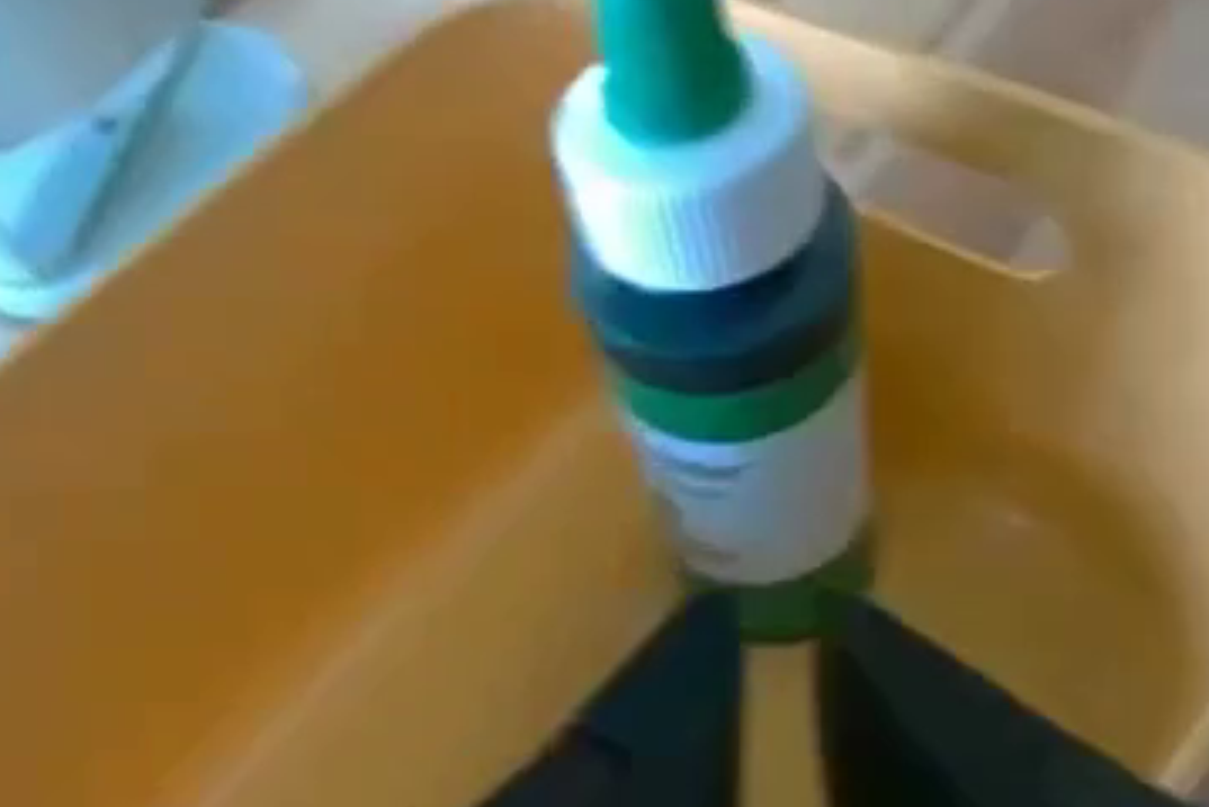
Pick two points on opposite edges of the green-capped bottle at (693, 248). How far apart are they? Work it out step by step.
Physical span ~ 2.9 cm
Opposite edges: (575, 266), (852, 224)
Span in the image = sqrt((852 - 575)**2 + (266 - 224)**2) = 280 px
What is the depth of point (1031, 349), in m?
0.157
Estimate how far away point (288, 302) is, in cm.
17.3
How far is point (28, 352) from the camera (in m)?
0.150
